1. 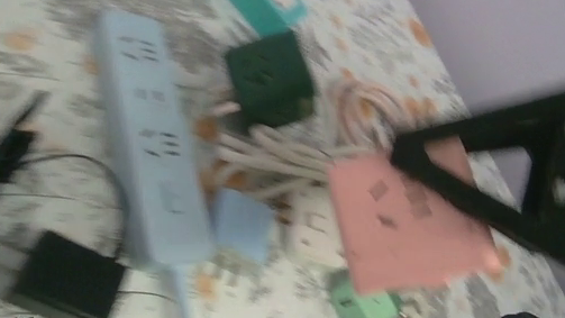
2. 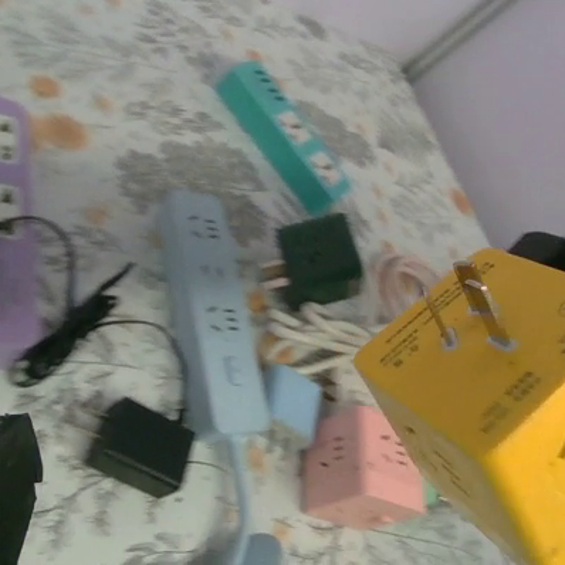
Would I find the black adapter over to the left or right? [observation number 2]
left
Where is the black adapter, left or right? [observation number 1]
left
